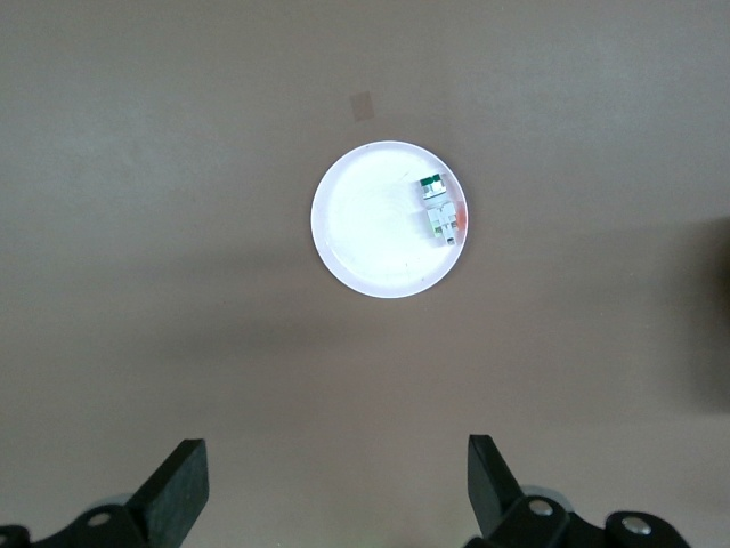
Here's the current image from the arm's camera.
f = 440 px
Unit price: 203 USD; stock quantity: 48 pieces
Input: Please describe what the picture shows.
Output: The picture shows a white round plate holding a small white and green component on a plain greyish-brown surface, with two black gripper fingers visible at the bottom edge.
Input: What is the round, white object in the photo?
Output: It appears to be a shallow plate or dish.
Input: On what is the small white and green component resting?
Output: On the round white plate.
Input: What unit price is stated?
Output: The stated unit price is 203 USD.
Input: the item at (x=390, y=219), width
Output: 188 mm
